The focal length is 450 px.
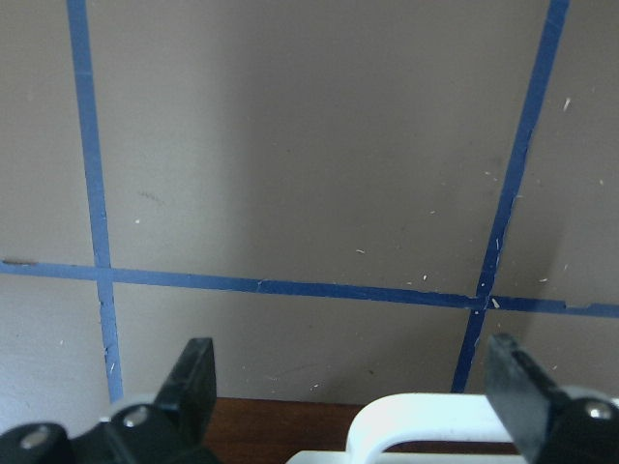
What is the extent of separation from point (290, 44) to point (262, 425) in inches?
9.37

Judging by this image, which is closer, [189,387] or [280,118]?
[189,387]

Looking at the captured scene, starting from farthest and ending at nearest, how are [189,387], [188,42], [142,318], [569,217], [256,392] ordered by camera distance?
[256,392] > [142,318] > [569,217] > [188,42] > [189,387]

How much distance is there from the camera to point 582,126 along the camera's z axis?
0.801ft

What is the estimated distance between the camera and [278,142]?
0.821 feet

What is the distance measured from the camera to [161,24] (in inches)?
9.01

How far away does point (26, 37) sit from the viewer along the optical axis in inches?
9.11

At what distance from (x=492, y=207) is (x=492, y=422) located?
0.423 ft

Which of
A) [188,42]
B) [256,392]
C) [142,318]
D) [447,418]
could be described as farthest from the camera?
[256,392]

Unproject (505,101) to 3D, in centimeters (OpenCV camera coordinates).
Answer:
(10.0, -6.9, 24.0)

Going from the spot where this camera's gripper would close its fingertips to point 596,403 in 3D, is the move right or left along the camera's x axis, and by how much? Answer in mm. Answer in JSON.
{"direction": "right", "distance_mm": 50}

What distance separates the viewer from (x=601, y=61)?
0.232 m

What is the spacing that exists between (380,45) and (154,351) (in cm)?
23.7

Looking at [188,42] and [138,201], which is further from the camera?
[138,201]

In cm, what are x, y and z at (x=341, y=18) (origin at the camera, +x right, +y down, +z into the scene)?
(1.2, -10.7, 22.7)

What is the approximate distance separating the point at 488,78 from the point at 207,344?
19.5 centimetres

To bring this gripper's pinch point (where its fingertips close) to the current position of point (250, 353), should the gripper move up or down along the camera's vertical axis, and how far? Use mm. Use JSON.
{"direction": "down", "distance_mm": 43}

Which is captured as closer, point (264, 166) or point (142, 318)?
point (264, 166)

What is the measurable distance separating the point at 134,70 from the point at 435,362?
25.4 cm

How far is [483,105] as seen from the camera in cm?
24.1

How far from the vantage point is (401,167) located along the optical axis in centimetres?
25.4

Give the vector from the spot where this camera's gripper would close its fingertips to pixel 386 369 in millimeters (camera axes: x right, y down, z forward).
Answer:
(35, 55, 146)

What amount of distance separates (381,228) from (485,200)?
6.1 cm

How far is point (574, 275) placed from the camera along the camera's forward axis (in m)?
0.277

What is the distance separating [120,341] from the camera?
11.82 inches

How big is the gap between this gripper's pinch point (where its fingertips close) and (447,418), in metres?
0.058

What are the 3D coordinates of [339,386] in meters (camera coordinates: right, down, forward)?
(0.016, 0.107, 0.311)
